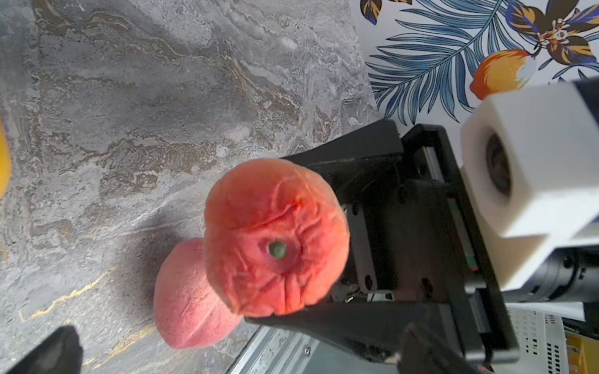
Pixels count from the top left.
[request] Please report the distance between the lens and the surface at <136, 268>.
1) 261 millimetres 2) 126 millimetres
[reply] 1
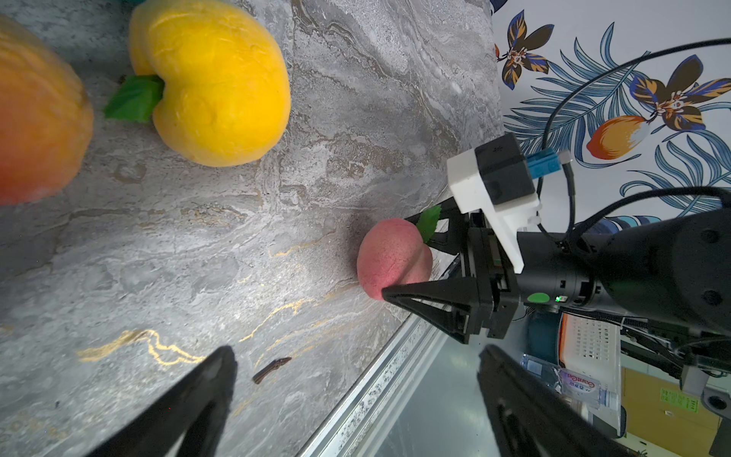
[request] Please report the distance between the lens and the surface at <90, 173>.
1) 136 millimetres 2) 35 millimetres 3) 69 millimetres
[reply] 1
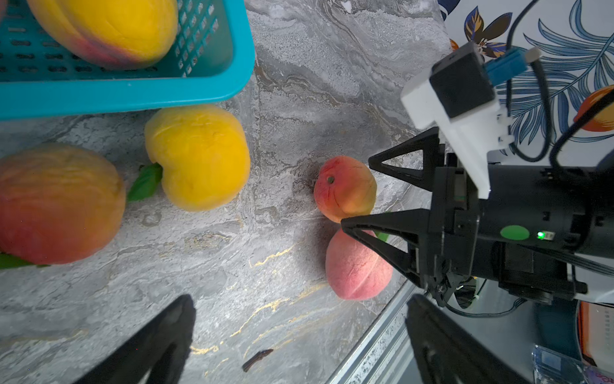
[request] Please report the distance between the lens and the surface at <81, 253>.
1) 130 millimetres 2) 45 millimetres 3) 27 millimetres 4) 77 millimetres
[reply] 1
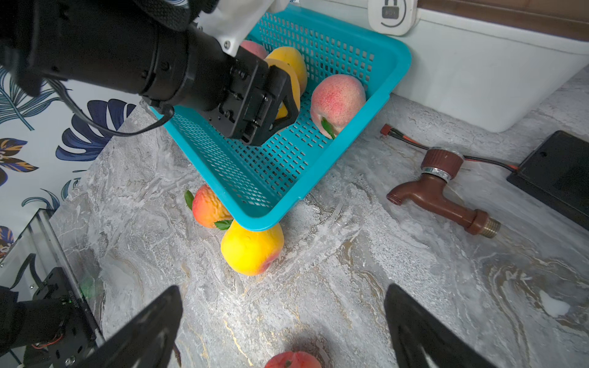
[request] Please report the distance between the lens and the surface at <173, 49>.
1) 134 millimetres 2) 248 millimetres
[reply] 1
